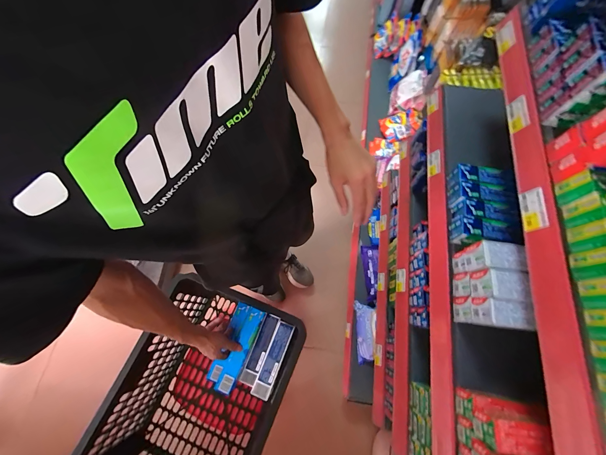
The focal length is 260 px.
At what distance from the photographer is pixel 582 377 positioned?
291 millimetres

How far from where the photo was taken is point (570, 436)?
0.941ft

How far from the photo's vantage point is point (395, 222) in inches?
35.68

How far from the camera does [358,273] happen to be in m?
1.201

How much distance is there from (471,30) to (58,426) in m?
2.497

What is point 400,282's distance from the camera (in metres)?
0.716

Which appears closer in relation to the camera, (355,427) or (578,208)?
(578,208)

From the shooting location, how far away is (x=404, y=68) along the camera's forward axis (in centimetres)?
149.6

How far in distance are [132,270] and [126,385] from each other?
1.223 feet

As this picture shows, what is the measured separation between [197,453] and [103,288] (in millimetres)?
673

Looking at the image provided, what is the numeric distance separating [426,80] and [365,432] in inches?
67.68

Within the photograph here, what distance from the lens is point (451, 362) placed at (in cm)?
45.5

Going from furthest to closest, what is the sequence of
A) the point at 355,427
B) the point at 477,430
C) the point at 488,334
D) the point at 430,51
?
the point at 430,51, the point at 355,427, the point at 488,334, the point at 477,430

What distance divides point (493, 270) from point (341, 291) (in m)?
0.934

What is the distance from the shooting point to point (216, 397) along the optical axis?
0.759 m

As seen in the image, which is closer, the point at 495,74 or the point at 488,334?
the point at 488,334

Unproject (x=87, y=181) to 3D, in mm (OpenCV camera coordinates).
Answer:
(-142, -30, 169)

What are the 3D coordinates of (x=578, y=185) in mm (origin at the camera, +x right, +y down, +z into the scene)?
(352, -54, 329)

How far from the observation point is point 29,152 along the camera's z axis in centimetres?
14.1

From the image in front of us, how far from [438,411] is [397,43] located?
1960 mm

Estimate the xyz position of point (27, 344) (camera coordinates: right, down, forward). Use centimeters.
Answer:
(-23.6, 10.0, 22.0)

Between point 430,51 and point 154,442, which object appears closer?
point 154,442

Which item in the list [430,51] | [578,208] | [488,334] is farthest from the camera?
[430,51]
